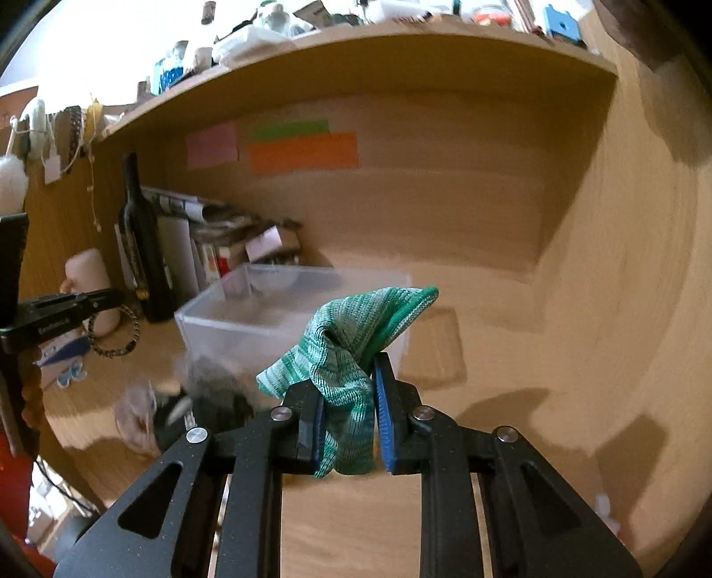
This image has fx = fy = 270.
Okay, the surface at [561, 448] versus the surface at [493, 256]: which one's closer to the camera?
The surface at [561, 448]
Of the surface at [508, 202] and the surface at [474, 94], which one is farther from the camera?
The surface at [508, 202]
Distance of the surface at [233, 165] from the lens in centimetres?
Approximately 47.1cm
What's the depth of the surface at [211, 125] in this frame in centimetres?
Approximately 43.6cm
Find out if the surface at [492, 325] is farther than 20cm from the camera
Yes
